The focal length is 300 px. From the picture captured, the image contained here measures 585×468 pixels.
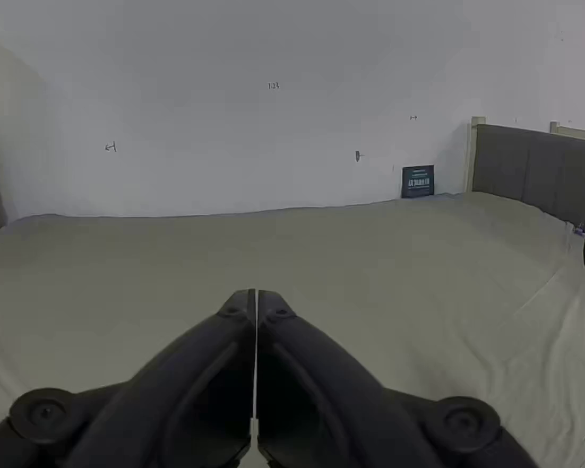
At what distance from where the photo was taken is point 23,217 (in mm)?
902

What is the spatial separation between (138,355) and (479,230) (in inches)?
37.39

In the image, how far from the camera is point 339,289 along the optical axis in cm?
63.7

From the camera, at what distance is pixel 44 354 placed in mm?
379

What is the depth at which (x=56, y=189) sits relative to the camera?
98.3 cm

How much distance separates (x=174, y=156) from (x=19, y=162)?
73.6 centimetres

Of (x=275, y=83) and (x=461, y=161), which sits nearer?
(x=275, y=83)

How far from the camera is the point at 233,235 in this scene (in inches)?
35.59

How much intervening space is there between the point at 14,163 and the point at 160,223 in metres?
0.771

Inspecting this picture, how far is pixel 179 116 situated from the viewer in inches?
38.64

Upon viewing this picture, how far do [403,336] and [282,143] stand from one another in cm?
82.9

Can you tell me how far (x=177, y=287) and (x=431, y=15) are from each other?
4.655 ft

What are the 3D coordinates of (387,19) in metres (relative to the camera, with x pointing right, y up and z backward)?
(0.420, 0.843, -0.976)

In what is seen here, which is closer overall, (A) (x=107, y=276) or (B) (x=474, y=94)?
(A) (x=107, y=276)

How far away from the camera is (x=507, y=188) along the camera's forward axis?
1.031 m

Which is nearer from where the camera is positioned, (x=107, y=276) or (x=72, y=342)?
(x=72, y=342)

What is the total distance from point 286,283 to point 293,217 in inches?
16.36

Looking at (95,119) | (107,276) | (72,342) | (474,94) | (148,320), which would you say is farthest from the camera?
(474,94)

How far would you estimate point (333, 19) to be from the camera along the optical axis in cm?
94.1

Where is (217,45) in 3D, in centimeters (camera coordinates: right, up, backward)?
(-26.4, 67.0, -90.5)

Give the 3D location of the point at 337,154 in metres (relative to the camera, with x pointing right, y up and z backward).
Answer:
(0.183, 0.310, -1.154)

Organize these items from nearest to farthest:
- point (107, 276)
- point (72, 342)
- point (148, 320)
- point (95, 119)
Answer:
point (72, 342)
point (148, 320)
point (107, 276)
point (95, 119)

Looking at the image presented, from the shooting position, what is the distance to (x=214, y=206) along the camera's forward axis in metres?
1.138
